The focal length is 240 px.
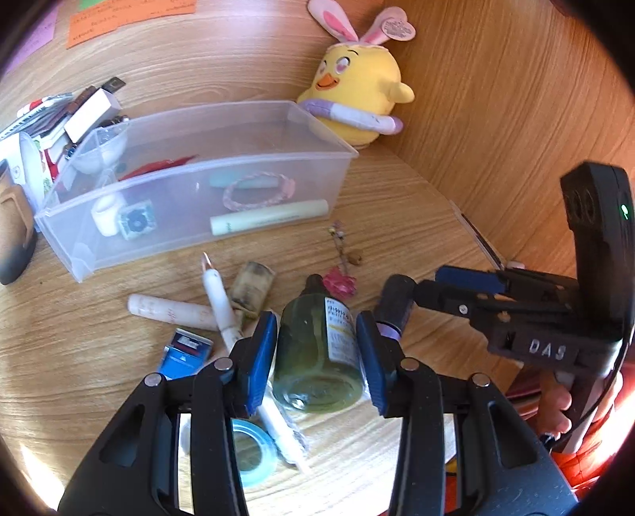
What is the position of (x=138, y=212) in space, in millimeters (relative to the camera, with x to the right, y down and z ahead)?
(-123, -30, 133)

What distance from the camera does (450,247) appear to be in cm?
24.6

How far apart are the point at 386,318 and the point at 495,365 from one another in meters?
0.13

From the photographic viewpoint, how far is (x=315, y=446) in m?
0.11

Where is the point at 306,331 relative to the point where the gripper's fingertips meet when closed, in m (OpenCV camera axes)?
(-0.004, -0.003, -0.030)

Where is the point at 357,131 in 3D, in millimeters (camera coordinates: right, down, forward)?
(54, -168, 294)

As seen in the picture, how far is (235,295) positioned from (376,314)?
0.301ft

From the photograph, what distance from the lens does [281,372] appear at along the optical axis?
90mm

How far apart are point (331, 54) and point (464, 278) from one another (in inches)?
13.34

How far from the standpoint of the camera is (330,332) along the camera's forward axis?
3.90 inches

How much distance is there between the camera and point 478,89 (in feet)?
0.68

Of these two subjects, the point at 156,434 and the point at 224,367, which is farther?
the point at 224,367

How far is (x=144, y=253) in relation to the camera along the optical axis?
16.4 centimetres

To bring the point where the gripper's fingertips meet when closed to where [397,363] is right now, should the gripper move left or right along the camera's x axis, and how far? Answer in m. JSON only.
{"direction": "right", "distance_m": 0.029}

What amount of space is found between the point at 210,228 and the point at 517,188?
338 mm

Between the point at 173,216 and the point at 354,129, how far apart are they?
247mm

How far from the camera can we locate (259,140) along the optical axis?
28.8cm

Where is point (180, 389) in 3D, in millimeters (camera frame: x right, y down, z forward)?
(-49, 47, 67)

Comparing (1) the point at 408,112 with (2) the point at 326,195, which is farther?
(1) the point at 408,112

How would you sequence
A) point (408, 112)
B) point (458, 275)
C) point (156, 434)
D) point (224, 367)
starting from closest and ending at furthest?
point (156, 434)
point (224, 367)
point (458, 275)
point (408, 112)

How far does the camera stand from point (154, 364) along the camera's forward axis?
0.12 meters

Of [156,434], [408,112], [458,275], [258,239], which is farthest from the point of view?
[408,112]

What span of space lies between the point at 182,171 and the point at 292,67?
0.33 metres

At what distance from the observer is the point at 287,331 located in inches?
4.15

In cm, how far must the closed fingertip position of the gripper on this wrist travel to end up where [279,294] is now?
5.0

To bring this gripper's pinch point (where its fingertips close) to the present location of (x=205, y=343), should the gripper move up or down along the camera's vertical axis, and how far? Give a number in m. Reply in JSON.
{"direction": "down", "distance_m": 0.018}

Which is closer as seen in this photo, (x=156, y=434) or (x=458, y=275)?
(x=156, y=434)
